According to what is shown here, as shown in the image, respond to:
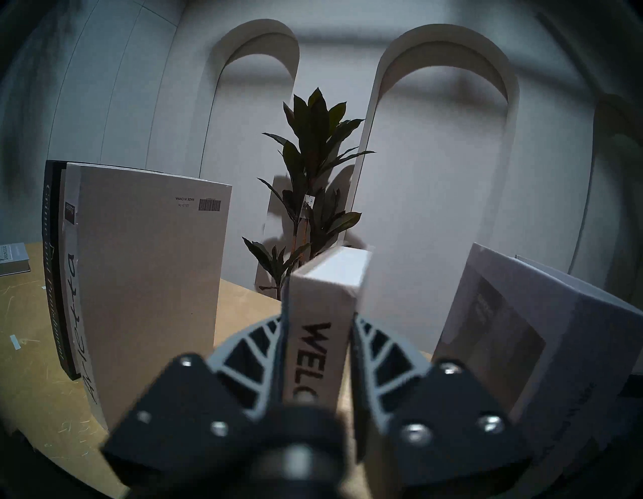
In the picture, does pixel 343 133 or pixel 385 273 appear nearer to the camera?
pixel 343 133

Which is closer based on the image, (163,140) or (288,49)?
(288,49)

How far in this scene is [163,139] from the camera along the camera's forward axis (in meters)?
1.783

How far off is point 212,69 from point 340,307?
2.280m

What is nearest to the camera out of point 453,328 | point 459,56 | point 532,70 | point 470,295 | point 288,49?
point 470,295

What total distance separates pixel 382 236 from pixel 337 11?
1452mm

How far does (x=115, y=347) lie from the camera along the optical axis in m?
0.197

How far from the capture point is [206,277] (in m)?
0.295

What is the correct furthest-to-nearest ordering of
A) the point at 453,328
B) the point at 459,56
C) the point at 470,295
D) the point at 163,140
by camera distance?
the point at 163,140, the point at 459,56, the point at 453,328, the point at 470,295

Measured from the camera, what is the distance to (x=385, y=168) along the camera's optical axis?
1.508 m

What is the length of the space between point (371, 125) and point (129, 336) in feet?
5.392

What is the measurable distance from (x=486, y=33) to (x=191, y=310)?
6.092 ft

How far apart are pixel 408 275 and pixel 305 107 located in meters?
1.127

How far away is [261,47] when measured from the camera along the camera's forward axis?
1.646 meters

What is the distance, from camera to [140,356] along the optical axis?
22.8 cm

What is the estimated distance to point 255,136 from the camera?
1.742 meters

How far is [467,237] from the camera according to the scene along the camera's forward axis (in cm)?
139.0

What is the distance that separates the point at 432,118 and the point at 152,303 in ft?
5.477

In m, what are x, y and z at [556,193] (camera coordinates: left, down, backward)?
(-1.237, -0.299, -1.052)

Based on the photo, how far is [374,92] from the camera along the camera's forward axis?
135.3cm

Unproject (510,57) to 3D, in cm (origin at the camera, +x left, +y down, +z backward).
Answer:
(-105.1, -106.0, -102.3)

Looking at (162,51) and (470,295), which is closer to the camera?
(470,295)

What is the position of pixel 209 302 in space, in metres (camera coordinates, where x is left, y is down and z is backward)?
(0.142, 0.068, -0.313)
